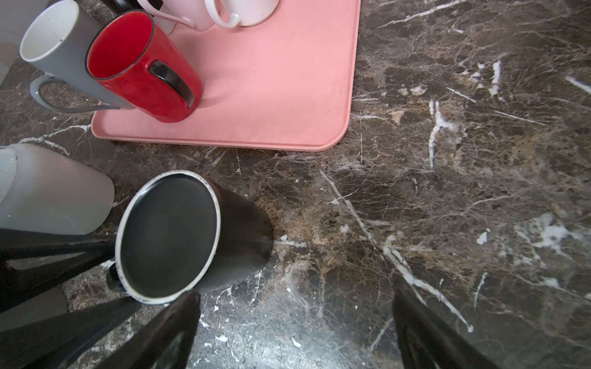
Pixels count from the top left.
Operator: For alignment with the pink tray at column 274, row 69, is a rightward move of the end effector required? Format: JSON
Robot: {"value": false}
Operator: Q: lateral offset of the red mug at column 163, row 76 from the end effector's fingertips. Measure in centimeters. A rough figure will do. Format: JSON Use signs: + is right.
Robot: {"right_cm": -13}
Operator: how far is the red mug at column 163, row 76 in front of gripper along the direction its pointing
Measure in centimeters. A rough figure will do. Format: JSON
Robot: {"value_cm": 17}
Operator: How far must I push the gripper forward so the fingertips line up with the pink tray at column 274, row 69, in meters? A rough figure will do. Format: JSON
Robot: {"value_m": 0.24}
